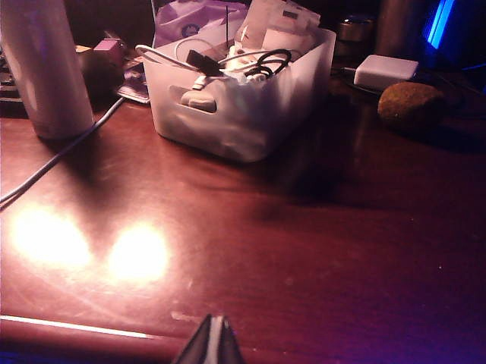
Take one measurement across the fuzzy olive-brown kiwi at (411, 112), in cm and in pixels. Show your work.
Actual size ≈ 5.8 cm
Opposite edges: (411, 82), (411, 133)
Apparent size = 133 - 82 = 51 px
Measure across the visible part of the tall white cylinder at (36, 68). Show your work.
Actual size ≈ 6.6 cm
Opposite edges: (12, 75), (77, 58)
Apparent size = √((77 - 12)² + (75 - 58)²) = 67 px
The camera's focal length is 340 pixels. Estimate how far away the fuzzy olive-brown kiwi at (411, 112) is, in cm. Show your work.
Depth = focal length × actual size / apparent size = 340 × 5.8 / 51 = 38.7 cm
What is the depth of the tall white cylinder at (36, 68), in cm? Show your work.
Depth = focal length × actual size / apparent size = 340 × 6.6 / 67 = 33.5 cm
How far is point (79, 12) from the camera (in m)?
0.664
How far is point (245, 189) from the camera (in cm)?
32.0
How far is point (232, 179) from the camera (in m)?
0.333
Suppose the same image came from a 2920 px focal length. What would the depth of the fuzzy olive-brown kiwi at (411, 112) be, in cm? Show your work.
Depth = focal length × actual size / apparent size = 2920 × 5.8 / 51 = 332.1 cm
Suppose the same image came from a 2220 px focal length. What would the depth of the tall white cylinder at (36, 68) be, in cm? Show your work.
Depth = focal length × actual size / apparent size = 2220 × 6.6 / 67 = 218.7 cm
